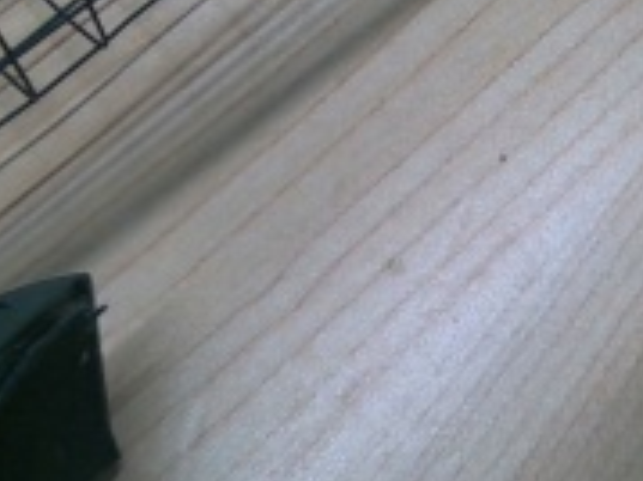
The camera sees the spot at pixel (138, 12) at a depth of 13.2 centimeters.
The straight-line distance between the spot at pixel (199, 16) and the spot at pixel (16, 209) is 4.3 centimeters.
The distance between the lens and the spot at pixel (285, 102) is 12.4 centimeters.
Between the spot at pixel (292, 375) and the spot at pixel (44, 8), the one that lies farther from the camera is the spot at pixel (44, 8).
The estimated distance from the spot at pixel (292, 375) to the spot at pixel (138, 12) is 6.7 centimeters.
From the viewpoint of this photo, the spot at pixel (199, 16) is 13.2 centimeters away.
